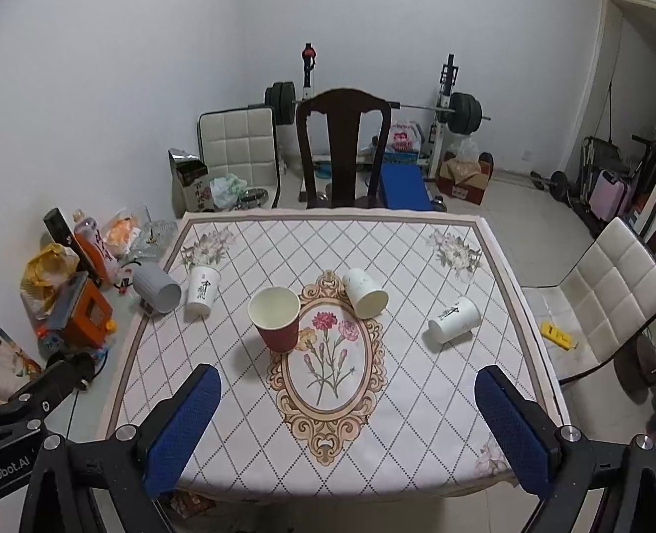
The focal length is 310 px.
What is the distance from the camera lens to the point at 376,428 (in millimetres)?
456

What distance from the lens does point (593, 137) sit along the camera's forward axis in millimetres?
1940

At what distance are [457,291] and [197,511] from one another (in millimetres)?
862

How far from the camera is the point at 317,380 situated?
20.58 inches

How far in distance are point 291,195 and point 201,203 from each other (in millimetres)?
1055

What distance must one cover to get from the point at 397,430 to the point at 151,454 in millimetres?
475

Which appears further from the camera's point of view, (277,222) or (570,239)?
(570,239)

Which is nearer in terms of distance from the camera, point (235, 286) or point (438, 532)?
point (235, 286)

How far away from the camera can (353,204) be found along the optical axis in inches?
59.04

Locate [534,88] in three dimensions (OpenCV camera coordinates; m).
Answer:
(1.785, -1.613, 1.919)

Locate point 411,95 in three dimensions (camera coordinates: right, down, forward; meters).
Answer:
(0.652, -1.387, 2.136)

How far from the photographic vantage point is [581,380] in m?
1.07

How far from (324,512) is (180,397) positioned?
114.0 centimetres

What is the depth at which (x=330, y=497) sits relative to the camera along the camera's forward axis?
380 mm

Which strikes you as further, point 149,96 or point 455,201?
point 455,201

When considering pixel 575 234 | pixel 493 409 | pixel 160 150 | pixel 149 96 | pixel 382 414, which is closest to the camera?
pixel 493 409

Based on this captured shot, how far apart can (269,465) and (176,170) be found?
3.955ft

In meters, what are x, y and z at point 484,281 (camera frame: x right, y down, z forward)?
(0.380, 0.035, 0.679)

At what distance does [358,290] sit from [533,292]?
2.909 feet

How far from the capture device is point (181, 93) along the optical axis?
3.772 feet

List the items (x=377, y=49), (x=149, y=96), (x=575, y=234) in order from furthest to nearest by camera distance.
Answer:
(x=575, y=234), (x=377, y=49), (x=149, y=96)

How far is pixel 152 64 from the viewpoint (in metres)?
0.86

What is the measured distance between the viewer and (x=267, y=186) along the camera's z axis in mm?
1564
